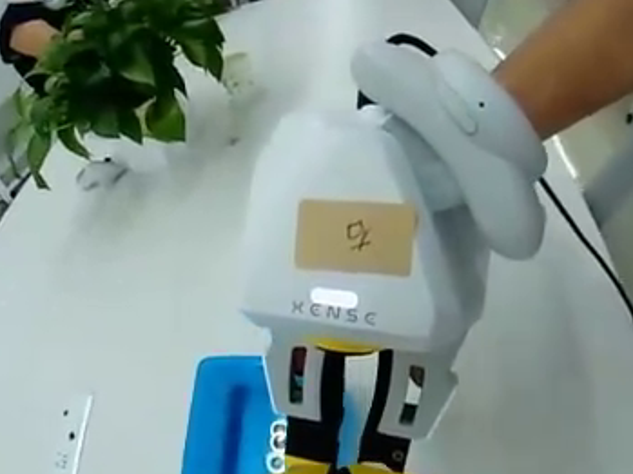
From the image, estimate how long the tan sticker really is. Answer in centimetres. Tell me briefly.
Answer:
2.5 centimeters or so.
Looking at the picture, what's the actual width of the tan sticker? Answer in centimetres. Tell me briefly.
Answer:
Close to 1.5 centimeters.
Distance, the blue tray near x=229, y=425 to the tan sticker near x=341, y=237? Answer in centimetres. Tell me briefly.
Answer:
Looks like 28.1 centimeters.
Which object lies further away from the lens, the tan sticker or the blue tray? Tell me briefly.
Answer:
The blue tray.
